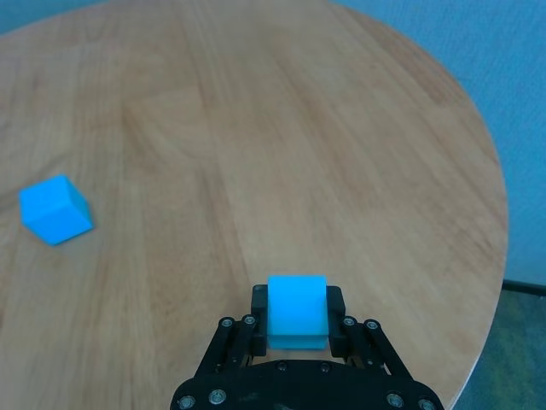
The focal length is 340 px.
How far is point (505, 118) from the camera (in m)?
0.54
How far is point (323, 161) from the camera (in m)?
0.26
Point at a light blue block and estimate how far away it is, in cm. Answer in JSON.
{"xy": [55, 213], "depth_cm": 21.4}
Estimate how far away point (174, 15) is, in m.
0.42
